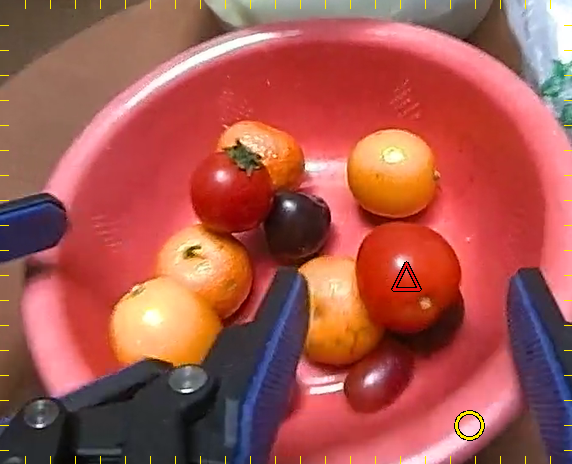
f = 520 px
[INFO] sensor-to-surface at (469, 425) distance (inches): 4.5
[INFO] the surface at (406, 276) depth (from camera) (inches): 5.8
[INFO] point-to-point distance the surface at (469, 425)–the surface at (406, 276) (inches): 1.9
